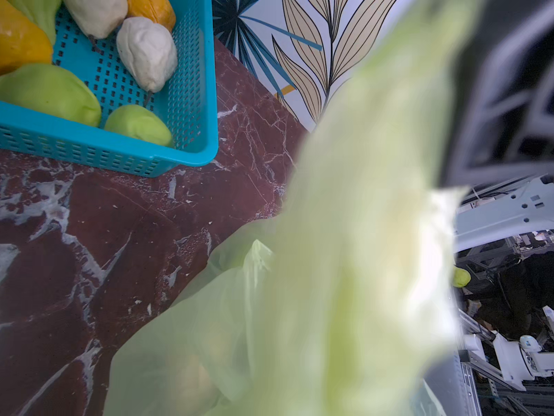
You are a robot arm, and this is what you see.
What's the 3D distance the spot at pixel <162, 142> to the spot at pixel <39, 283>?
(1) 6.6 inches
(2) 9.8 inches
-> (1)
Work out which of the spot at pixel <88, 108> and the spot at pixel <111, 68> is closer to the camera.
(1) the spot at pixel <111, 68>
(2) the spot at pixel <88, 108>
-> (2)
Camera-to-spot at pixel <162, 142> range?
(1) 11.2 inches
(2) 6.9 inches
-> (1)
